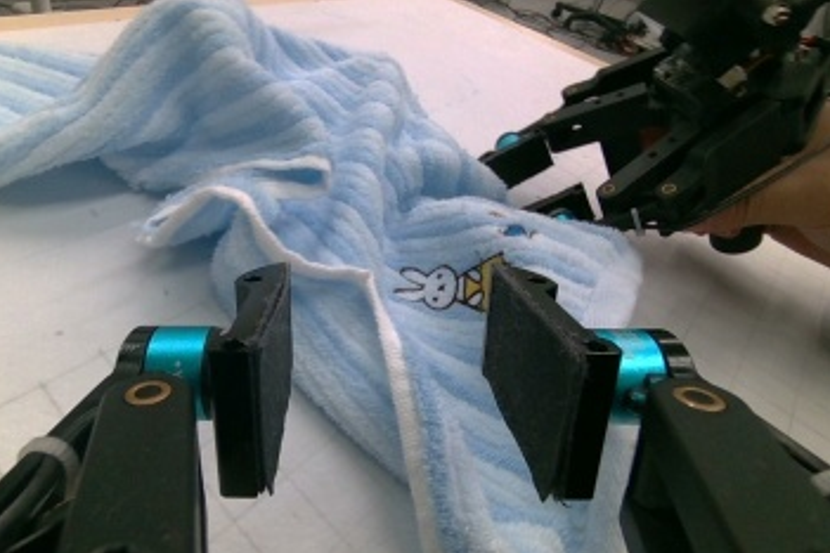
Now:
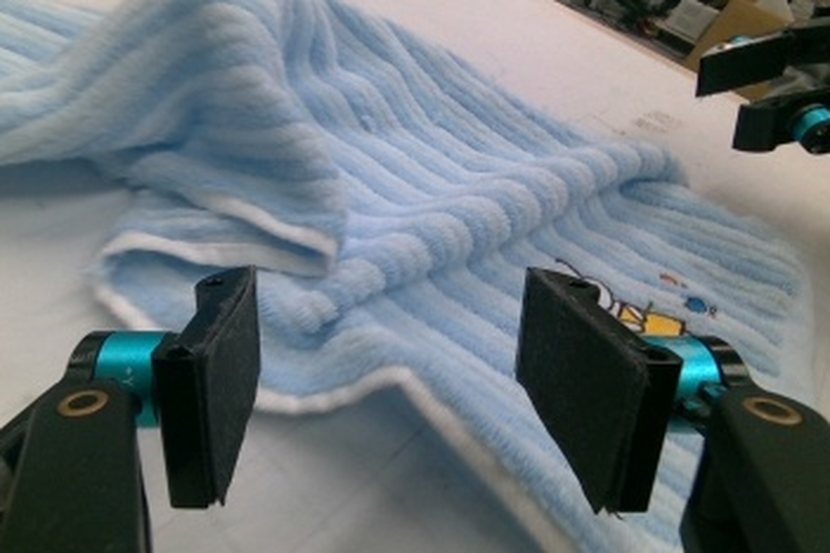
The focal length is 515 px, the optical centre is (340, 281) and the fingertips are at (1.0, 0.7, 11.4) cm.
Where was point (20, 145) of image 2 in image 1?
[63, 145]
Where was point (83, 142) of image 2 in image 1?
[111, 137]
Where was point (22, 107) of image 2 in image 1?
[60, 116]
